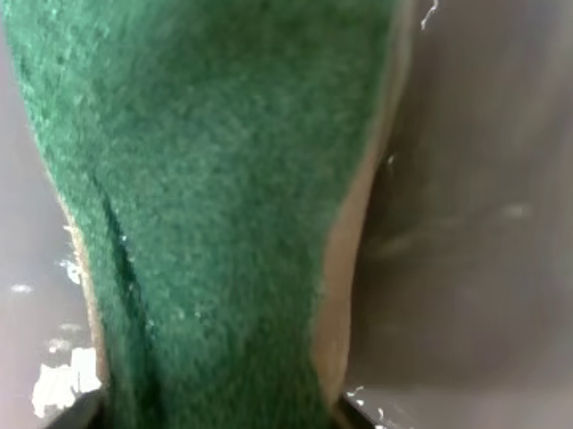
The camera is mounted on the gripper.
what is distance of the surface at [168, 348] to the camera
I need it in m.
0.07 m.
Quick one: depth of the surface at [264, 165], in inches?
3 in.
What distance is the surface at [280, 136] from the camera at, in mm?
73 mm.
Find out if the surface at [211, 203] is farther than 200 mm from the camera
Nope.
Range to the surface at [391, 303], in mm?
100 mm.
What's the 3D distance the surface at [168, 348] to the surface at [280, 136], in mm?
34 mm.
